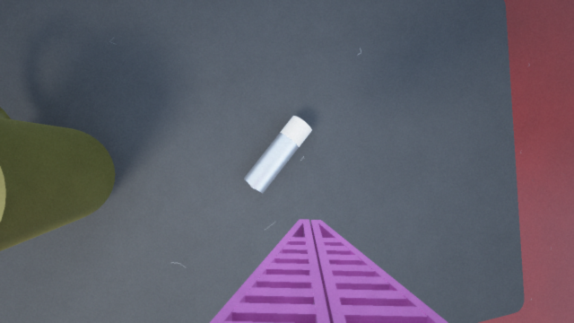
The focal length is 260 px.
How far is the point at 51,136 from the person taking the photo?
15.7 cm

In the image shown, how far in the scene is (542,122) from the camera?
289mm

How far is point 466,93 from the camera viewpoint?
0.27 m

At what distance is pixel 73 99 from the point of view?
205 mm

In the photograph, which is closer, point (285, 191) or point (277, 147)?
point (277, 147)

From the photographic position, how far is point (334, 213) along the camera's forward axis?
0.810 feet

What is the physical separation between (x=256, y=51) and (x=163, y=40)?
78 millimetres

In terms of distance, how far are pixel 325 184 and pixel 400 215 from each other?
0.283 feet

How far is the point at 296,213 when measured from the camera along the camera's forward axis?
9.46 inches

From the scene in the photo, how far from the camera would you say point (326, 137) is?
243 mm

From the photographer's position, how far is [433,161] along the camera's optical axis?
265 millimetres

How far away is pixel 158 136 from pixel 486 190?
33.3 cm

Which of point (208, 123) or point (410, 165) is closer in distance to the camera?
point (208, 123)

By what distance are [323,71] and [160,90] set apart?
0.14 m

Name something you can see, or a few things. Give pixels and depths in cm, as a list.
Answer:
- mug (48,178): 13.9 cm
- battery (277,154): 21.4 cm

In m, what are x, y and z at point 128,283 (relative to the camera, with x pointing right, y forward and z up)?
(-0.133, 0.216, -0.102)

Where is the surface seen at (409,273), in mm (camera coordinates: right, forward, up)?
(125, 263, -114)
